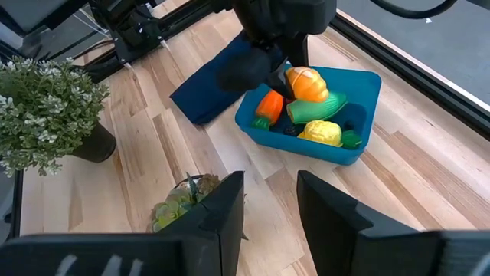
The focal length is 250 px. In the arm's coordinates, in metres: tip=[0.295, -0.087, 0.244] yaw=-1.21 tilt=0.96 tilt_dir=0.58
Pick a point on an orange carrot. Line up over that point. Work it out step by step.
Orange carrot: pixel (269, 103)
Where the gripper would land: (316, 256)
Gap right in the image ≈ -0.042 m
Gap up in the image ≈ 0.224 m
Image right, in the arm's axes = (cos(yaw), sin(yaw)) = (cos(-1.21), sin(-1.21)) = (0.353, -0.936)
Image up, in the arm's axes = (-sin(yaw), cos(yaw)) = (0.936, 0.353)
Move = gap right · image right + gap up · image up = -0.042 · (0.353, -0.936) + 0.224 · (0.936, 0.353) = (0.195, 0.118) m
Target = tip + move = (0.295, -0.087) + (0.195, 0.118) = (0.490, 0.031) m
Distance to move = √(0.195² + 0.118²) = 0.228 m
Lined up before the move (within 0.02 m)? 0.228 ≥ 0.02, so no
